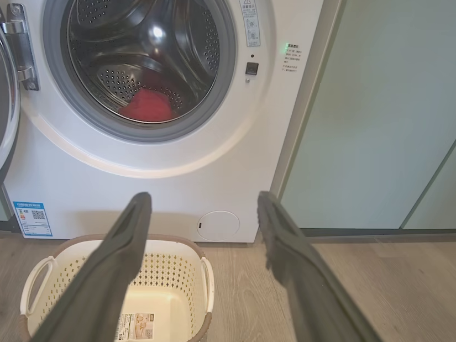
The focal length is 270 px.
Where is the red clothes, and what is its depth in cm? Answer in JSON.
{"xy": [145, 105], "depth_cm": 54.5}
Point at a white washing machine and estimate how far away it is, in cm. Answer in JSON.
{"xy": [170, 159], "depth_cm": 60.9}
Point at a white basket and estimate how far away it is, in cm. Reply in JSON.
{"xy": [42, 269], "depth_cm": 49.0}
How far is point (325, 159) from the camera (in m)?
0.638
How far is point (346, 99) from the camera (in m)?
0.558
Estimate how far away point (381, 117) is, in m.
0.592
